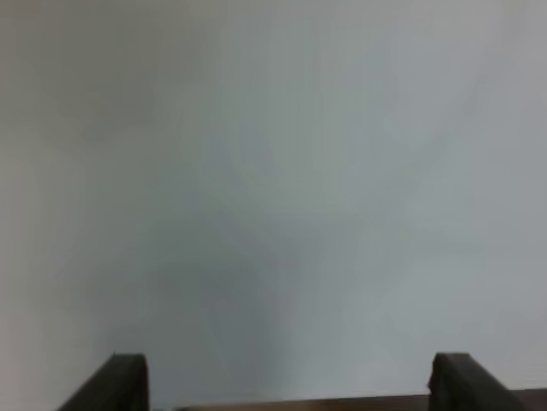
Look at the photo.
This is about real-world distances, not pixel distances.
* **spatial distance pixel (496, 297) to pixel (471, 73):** 94mm.
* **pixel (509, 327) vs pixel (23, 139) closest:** Pixel (23, 139).
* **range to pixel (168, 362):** 287mm.
